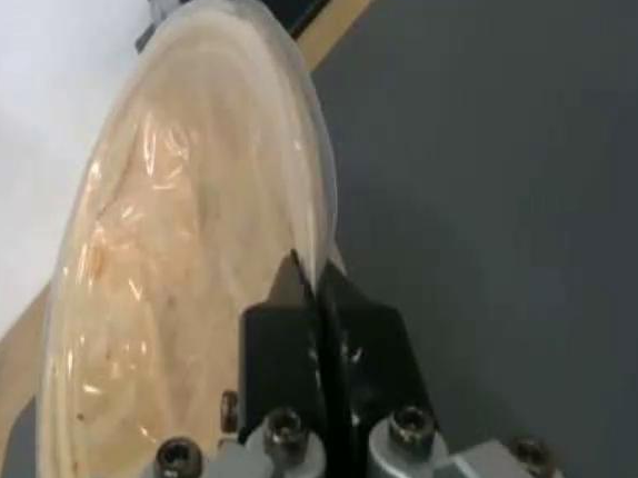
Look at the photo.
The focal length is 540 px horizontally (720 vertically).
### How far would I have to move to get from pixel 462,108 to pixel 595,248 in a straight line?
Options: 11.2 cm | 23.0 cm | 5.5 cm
11.2 cm

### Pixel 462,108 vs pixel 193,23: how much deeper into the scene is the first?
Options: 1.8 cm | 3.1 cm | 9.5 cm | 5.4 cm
9.5 cm

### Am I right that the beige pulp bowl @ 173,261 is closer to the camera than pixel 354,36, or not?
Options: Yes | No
Yes

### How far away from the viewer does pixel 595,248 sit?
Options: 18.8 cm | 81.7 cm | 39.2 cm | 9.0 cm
18.8 cm

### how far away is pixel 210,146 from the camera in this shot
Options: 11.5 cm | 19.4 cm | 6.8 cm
19.4 cm

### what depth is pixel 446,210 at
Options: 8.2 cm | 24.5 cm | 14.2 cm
24.5 cm

